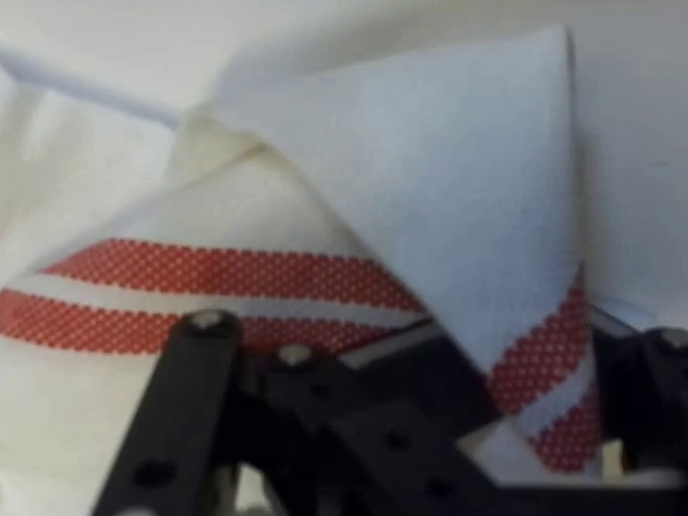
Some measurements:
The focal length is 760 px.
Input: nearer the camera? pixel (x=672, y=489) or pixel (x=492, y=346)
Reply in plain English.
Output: Pixel (x=672, y=489), it seems.
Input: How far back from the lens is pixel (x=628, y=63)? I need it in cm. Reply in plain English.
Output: Maybe 16 centimeters.
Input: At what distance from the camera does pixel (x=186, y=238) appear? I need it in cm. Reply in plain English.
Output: 15 centimeters from the camera.
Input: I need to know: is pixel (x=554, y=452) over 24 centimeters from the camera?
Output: no
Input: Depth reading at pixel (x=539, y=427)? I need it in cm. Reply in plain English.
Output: Estimated at 14 centimeters.
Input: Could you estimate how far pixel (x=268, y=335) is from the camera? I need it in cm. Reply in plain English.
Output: That's 15 centimeters.
